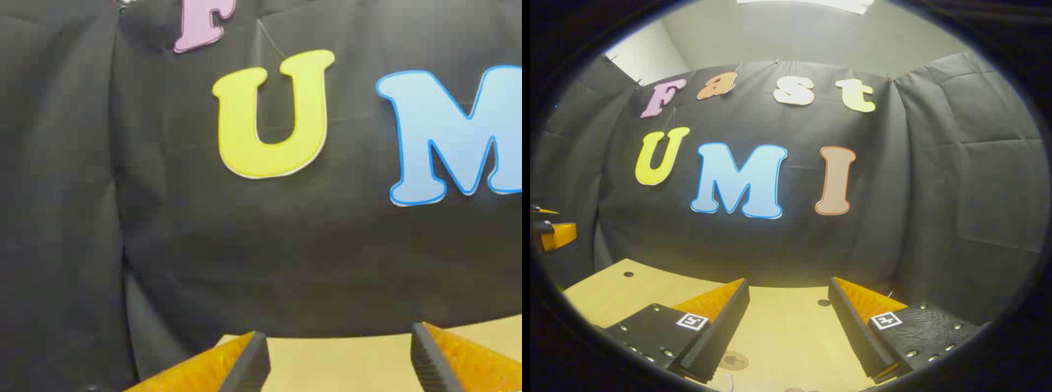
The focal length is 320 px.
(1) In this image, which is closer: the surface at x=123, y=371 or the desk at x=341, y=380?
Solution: desk at x=341, y=380
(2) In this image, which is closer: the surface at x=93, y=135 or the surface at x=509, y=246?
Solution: surface at x=509, y=246
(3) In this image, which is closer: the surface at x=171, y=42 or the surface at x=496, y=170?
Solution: surface at x=496, y=170
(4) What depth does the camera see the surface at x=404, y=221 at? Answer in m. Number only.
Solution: 0.626
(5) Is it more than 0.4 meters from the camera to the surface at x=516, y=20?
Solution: yes
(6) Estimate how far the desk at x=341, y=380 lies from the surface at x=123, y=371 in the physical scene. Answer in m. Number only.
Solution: 0.714
